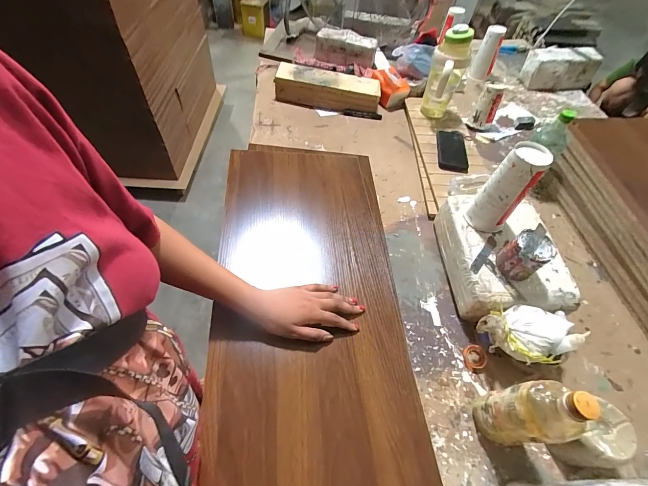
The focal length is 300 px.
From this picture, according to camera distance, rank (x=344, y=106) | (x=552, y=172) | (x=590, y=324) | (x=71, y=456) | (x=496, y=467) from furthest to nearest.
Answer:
1. (x=344, y=106)
2. (x=552, y=172)
3. (x=590, y=324)
4. (x=496, y=467)
5. (x=71, y=456)

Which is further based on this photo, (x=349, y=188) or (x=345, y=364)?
(x=349, y=188)

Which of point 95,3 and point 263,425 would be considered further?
point 95,3

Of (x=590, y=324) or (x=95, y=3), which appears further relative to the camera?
(x=95, y=3)

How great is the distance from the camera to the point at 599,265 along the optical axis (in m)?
0.72

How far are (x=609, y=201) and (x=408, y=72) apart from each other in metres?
0.76

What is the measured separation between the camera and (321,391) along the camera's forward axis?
0.46 meters

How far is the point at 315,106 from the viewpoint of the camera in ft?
3.47

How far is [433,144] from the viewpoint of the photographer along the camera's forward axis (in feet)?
3.07

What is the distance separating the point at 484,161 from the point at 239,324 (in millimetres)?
861

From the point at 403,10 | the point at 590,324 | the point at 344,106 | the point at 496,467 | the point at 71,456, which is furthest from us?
the point at 403,10

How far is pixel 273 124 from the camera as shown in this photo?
0.96 meters

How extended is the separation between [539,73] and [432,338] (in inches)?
46.14

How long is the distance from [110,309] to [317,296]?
1.088 feet

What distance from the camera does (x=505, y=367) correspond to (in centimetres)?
56.9

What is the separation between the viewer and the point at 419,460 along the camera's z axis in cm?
42.3

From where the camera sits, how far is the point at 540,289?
552 millimetres

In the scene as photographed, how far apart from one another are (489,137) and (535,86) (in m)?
0.37

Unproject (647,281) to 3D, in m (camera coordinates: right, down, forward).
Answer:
(0.661, 0.079, 0.620)

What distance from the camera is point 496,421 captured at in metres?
0.46

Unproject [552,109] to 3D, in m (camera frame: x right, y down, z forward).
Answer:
(0.855, -0.497, 1.133)

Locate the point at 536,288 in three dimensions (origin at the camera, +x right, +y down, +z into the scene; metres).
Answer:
(0.387, 0.084, 0.553)

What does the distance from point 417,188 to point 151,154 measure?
1592 millimetres
